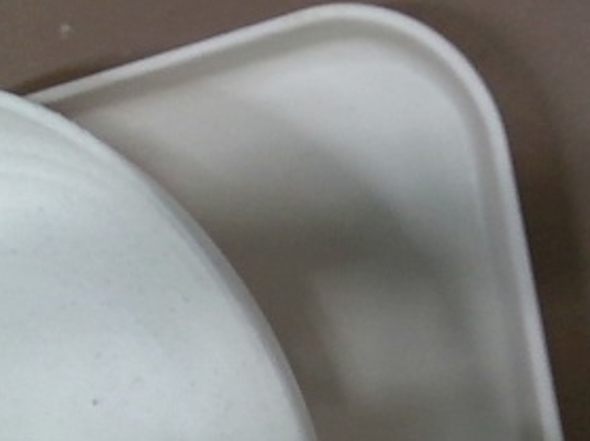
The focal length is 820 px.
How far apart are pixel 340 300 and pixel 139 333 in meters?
0.051

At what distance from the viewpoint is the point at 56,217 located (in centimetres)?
20.4

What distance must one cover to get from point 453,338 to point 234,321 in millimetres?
50

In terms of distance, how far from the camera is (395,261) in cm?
17.7

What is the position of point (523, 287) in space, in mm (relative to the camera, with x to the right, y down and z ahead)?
(47, 14, 164)

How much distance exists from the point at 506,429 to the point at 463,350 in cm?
1.9

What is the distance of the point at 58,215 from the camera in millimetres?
203

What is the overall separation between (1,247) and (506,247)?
0.124m

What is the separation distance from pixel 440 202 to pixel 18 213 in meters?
0.104

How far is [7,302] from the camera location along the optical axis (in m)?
0.213

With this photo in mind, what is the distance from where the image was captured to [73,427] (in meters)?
0.209

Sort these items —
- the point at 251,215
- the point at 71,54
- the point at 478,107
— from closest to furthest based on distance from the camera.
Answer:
1. the point at 478,107
2. the point at 251,215
3. the point at 71,54

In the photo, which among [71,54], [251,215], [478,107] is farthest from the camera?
[71,54]

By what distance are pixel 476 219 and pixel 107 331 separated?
9.4cm

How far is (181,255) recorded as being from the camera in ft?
0.628

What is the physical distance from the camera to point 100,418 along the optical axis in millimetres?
206

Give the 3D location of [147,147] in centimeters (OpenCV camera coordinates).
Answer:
(-3.4, -1.7, 20.2)

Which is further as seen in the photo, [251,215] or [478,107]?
[251,215]

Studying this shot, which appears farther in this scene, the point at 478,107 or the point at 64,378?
the point at 64,378

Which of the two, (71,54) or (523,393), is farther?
(71,54)

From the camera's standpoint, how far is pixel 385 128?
0.174 metres

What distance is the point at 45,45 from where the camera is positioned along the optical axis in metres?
0.215

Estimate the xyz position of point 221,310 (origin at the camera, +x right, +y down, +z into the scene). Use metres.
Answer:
(-0.016, 0.021, 0.189)
